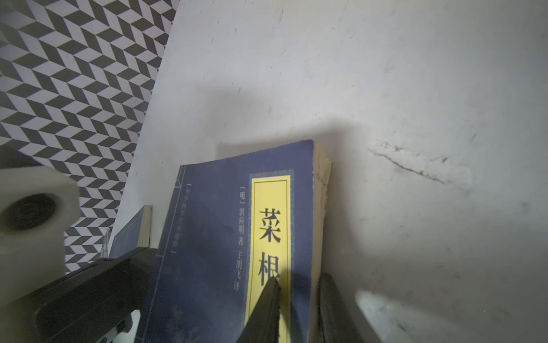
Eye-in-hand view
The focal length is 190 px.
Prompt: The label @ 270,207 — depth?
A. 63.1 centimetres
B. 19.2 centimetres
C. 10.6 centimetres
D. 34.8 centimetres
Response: C. 10.6 centimetres

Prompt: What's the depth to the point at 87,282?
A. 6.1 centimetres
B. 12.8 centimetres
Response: B. 12.8 centimetres

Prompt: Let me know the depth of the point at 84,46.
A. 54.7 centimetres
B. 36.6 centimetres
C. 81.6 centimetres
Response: B. 36.6 centimetres

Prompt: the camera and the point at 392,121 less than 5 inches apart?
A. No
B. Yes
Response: B. Yes

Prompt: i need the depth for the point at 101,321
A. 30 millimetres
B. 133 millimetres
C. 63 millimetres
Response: B. 133 millimetres

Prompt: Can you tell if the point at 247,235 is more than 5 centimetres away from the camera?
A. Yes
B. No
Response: A. Yes

